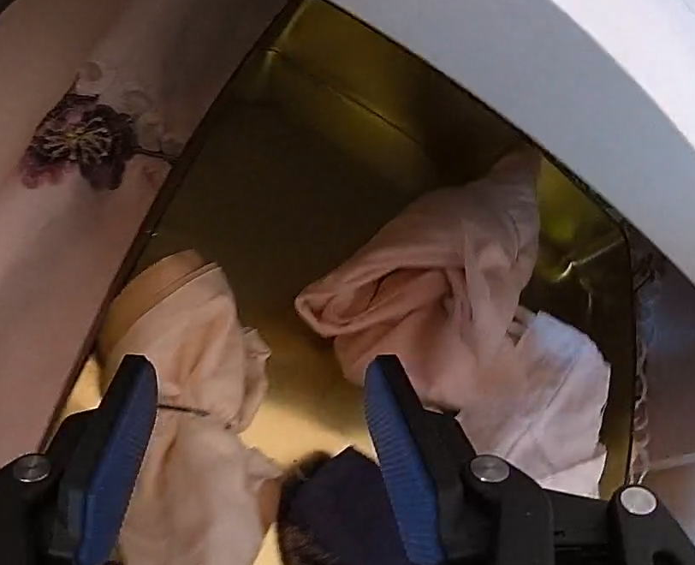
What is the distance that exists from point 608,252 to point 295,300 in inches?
10.28

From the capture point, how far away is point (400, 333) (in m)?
0.23

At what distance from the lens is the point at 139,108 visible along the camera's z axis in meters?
0.23

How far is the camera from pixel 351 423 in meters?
0.24

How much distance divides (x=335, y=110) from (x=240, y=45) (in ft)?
0.23

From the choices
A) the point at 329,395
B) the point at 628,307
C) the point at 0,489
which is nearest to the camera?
the point at 0,489

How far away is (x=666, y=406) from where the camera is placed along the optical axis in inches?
13.97

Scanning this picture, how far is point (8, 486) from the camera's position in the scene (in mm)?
67

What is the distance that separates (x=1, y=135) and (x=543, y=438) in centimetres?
27.8

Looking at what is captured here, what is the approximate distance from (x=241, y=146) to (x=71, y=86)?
9.4 cm

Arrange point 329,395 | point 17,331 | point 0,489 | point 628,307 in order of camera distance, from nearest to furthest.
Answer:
point 0,489
point 17,331
point 329,395
point 628,307

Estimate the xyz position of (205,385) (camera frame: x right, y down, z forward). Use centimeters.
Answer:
(-4.8, 3.7, 17.6)

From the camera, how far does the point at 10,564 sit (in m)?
0.05

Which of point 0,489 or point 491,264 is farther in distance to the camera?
point 491,264

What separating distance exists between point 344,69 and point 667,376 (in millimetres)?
340

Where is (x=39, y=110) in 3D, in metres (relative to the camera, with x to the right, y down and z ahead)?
(-0.138, -0.076, 0.198)

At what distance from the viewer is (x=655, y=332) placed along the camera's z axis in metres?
0.39

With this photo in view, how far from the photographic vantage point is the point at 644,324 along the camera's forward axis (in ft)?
1.31

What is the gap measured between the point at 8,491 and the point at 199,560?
0.09 m

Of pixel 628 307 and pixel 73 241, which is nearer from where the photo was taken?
pixel 73 241

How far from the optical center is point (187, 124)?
24.9cm

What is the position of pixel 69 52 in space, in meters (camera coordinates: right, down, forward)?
(-0.135, -0.112, 0.214)
